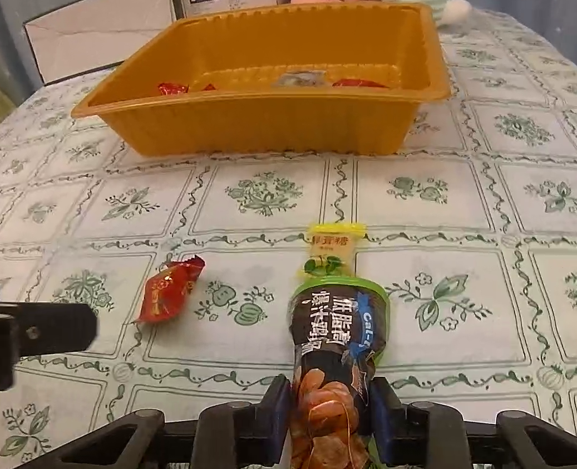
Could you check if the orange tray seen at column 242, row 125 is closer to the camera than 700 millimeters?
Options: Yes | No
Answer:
Yes
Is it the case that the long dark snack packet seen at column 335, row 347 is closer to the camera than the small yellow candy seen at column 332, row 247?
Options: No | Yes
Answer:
Yes
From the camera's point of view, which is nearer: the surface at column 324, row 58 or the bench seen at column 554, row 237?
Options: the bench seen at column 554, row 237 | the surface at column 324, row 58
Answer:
the bench seen at column 554, row 237
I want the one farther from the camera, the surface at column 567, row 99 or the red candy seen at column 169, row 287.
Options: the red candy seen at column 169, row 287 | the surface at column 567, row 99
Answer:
the surface at column 567, row 99
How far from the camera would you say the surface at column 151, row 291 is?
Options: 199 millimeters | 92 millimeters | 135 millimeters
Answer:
199 millimeters
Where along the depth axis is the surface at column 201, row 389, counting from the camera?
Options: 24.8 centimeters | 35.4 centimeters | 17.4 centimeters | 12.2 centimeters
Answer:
17.4 centimeters
